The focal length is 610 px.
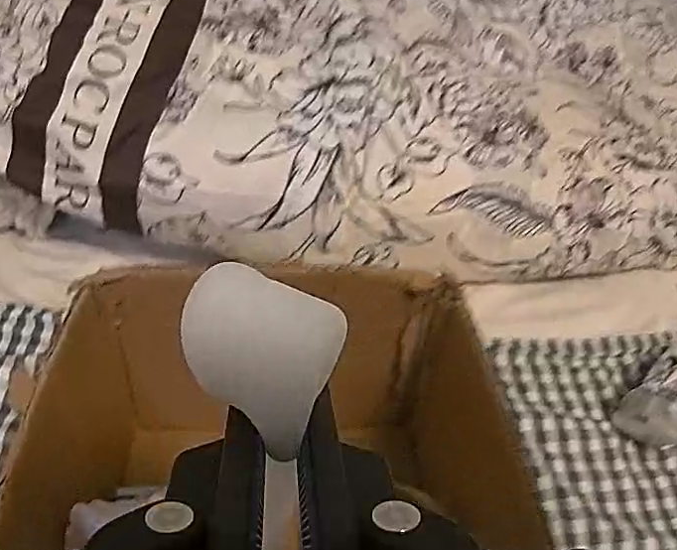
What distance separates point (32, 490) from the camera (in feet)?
0.804

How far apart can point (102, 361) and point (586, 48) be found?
28.99 inches

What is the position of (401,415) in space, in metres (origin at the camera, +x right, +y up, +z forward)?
(0.047, -0.104, 0.444)

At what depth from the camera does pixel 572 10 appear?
0.769 metres

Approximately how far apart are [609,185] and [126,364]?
0.509 metres

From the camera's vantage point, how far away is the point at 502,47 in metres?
0.718

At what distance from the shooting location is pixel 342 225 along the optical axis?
55.1 centimetres

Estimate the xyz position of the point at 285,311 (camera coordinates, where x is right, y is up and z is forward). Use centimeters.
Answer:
(-0.8, -0.6, 9.8)

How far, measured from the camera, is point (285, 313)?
98 millimetres

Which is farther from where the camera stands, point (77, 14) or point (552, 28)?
point (552, 28)

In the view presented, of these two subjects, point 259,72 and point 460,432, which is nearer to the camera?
point 460,432

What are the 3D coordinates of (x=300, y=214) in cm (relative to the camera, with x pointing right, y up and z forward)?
(-3.4, 5.3, 54.0)

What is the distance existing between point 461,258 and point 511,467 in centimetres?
33.3

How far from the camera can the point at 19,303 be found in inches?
21.14

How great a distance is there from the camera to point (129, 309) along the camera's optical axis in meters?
0.364

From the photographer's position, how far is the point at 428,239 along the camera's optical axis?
56.9 centimetres

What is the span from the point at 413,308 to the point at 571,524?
0.669ft

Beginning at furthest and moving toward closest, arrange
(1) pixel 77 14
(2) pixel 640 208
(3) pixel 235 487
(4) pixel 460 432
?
(2) pixel 640 208, (1) pixel 77 14, (4) pixel 460 432, (3) pixel 235 487

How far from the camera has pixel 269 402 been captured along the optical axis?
9.8cm

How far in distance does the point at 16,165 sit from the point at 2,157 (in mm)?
16

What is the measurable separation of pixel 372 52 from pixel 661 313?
1.362ft

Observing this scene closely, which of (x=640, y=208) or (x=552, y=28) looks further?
(x=552, y=28)

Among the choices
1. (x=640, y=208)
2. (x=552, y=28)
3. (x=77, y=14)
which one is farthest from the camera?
(x=552, y=28)
